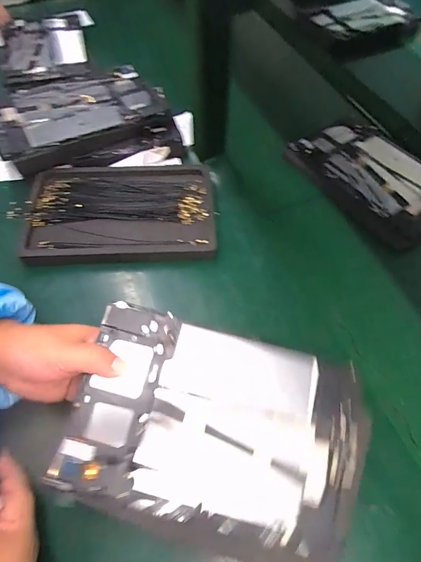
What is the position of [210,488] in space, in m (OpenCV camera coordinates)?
(0.000, 0.166, 0.263)

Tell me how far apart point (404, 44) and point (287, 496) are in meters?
0.967

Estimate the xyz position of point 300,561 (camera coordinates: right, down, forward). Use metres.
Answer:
(0.072, 0.223, 0.258)

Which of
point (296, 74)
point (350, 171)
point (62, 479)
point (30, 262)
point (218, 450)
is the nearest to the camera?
point (62, 479)

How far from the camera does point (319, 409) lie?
0.981ft

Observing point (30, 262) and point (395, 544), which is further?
point (30, 262)

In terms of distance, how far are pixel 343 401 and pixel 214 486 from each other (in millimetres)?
138

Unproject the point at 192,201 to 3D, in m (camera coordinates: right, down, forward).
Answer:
(-0.026, -0.111, 0.481)

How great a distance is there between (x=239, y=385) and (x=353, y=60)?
0.829 m

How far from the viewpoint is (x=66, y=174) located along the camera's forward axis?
49.6 cm

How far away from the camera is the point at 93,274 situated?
1.450ft

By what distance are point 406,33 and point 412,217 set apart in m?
0.567

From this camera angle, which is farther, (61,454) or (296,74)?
(296,74)

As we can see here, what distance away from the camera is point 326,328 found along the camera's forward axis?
441 millimetres

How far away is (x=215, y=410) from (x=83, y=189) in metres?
0.368

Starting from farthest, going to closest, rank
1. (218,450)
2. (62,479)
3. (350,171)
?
1. (350,171)
2. (218,450)
3. (62,479)

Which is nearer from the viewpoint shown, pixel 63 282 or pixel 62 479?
pixel 62 479

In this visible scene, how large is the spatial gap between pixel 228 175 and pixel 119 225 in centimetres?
18.3

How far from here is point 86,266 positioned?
1.423 feet

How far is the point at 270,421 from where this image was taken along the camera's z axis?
287 mm

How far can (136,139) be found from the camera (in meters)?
0.524

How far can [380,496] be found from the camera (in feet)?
0.996

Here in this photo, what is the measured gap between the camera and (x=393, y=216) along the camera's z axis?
0.483m
